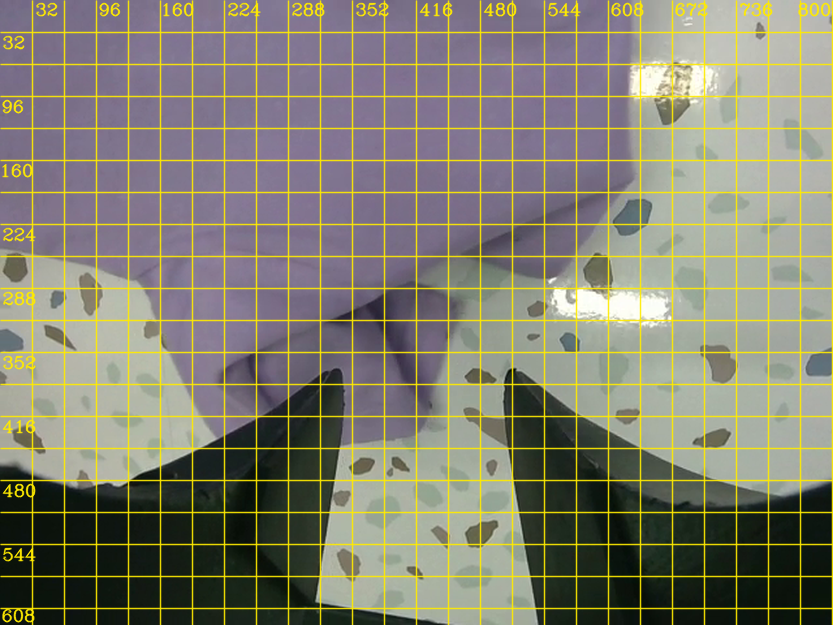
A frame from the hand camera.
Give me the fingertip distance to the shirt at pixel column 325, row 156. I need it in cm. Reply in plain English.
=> The shirt at pixel column 325, row 156 sits 11.0 cm from the gripper's fingertips.
